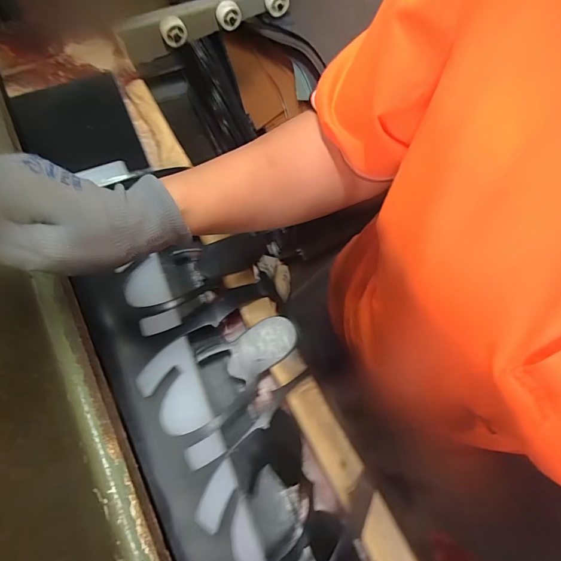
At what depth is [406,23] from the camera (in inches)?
7.69

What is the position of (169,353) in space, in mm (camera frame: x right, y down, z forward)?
(-109, 71, 359)

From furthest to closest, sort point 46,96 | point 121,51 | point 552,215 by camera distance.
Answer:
point 121,51 > point 46,96 > point 552,215

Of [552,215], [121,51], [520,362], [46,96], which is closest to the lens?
[552,215]

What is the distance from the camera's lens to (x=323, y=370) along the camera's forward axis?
2.119ft

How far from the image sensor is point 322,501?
342mm

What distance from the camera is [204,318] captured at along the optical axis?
37.4 centimetres

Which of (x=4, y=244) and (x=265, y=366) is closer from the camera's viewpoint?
(x=4, y=244)

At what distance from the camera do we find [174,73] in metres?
1.67

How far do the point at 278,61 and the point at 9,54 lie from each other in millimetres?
525

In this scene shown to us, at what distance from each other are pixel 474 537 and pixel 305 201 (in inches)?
47.78

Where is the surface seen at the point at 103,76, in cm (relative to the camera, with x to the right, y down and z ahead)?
(-26.5, -30.5, 54.7)

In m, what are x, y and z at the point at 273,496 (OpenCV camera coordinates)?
(-0.006, 0.197, 0.334)

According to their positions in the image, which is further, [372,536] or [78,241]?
[372,536]

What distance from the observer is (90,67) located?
0.55 m

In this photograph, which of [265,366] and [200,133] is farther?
[200,133]

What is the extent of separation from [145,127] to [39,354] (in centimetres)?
36.3

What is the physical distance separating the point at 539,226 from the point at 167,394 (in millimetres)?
314

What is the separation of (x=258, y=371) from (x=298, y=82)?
25.63 inches

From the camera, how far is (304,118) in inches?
12.69

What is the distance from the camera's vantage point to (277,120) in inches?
33.16

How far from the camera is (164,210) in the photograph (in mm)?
248

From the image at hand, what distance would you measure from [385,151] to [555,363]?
0.17 m
